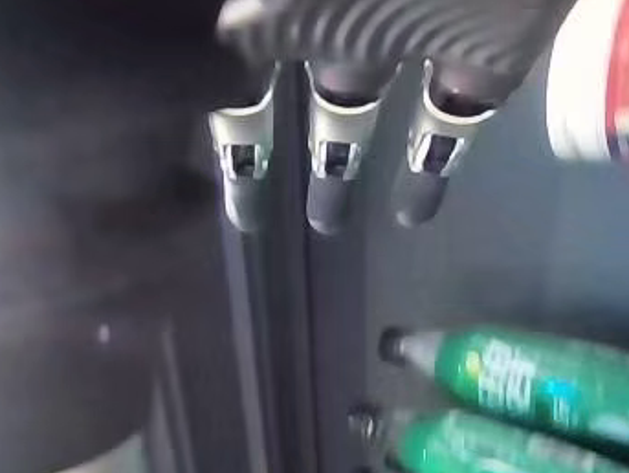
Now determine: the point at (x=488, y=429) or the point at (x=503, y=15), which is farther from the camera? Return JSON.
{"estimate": "point at (x=488, y=429)"}
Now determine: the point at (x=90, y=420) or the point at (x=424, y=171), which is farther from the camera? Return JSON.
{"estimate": "point at (x=424, y=171)"}
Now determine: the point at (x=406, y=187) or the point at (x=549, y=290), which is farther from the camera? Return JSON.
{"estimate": "point at (x=549, y=290)"}
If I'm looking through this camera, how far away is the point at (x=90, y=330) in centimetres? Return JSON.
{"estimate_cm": 6.0}
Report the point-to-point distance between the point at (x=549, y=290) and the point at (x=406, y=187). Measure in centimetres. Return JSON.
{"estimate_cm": 29.3}
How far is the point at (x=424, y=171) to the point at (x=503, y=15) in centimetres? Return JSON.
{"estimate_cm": 6.9}
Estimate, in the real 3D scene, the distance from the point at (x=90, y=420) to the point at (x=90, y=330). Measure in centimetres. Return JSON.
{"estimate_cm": 1.3}
